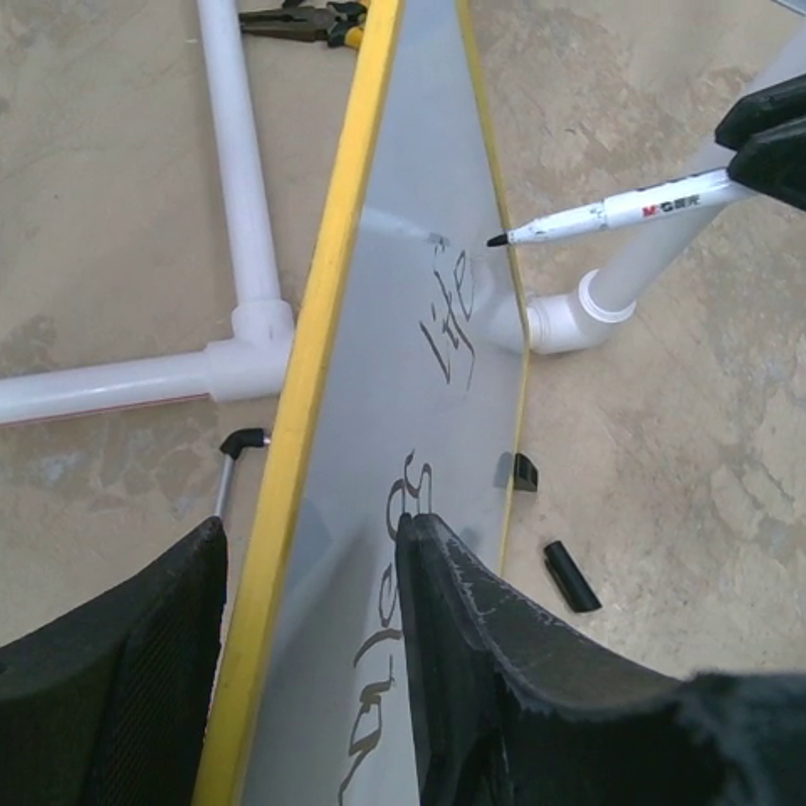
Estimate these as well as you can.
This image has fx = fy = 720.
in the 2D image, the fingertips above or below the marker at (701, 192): below
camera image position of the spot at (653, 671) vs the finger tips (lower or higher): lower
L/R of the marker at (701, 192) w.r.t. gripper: right
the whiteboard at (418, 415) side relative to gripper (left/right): right
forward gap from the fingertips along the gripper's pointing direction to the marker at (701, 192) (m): 0.096
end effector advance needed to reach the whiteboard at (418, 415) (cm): 4.4
